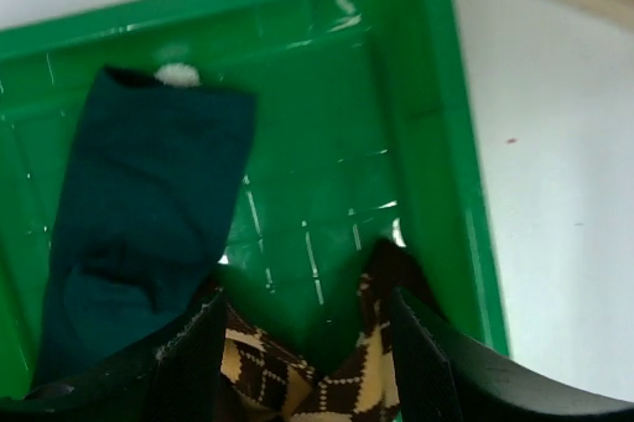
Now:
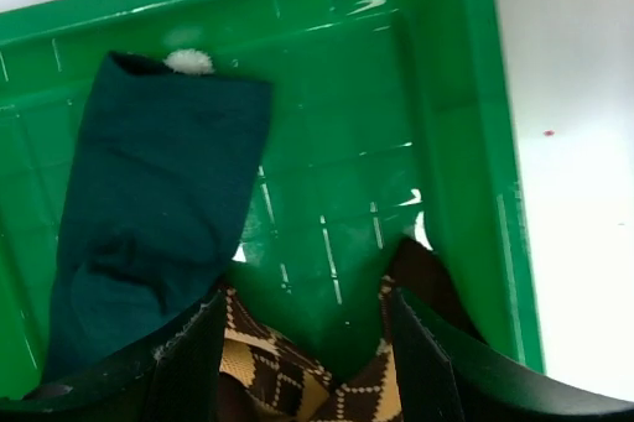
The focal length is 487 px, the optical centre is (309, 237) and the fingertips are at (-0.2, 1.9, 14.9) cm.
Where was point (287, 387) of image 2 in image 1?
[272, 383]
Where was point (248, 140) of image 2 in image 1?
[234, 148]
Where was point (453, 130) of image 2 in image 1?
[422, 137]
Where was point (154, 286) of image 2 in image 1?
[144, 286]
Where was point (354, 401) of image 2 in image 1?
[336, 392]
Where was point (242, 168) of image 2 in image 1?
[228, 175]
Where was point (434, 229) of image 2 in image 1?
[407, 230]
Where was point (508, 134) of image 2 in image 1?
[471, 140]
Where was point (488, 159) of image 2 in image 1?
[453, 162]
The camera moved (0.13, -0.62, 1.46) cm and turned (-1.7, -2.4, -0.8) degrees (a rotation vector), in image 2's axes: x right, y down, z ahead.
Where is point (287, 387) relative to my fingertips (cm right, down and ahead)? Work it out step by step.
Same point in image 1: (272, 383)
Lens distortion: small
Without the rotation = (272, 383) rotated by (1.7, 2.4, 0.8) degrees = (291, 367)
Shift in y = 367 − 387 = -20 px
Pixels from centre = 367 − 237 = 130 px
Depth = (focal length × move down − pixels from centre × move ahead) / shift = (487 × (-0.62) − 130 × 1.46) / (-20) = (-301.94 − 189.8) / (-20) = -491.74 / (-20) = 24.6 cm
Right of the camera = (x − centre x) × depth / focal length = (287 − 309) × 24.6 / 487 = -1.1 cm
Down from the camera = (y − centre y) × depth / focal length = (387 − 237) × 24.6 / 487 = 7.6 cm
Offset = (right, down, depth) − fingertips = (-1.1, 7.6, 24.6) − (-0.2, 1.9, 14.9) = (-0.9, 5.7, 9.7) cm
Between the fingers? no
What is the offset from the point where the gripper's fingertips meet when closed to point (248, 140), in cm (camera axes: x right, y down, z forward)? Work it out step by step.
Same point in image 1: (234, 148)
Lens distortion: small
Without the rotation = (234, 148) rotated by (1.7, 2.4, 0.8) degrees = (256, 133)
Shift in x = 256 − 248 = 8 px, too small to triangulate
Depth by eye ≈ 21.9 cm
Right of the camera = (x − centre x) × depth / focal length = (248 − 309) × 21.9 / 487 = -2.7 cm
Down from the camera = (y − centre y) × depth / focal length = (140 − 237) × 21.9 / 487 = -4.4 cm
Offset = (right, down, depth) − fingertips = (-2.7, -4.4, 21.9) − (-0.2, 1.9, 14.9) = (-2.5, -6.3, 7.0) cm
Between the fingers? no
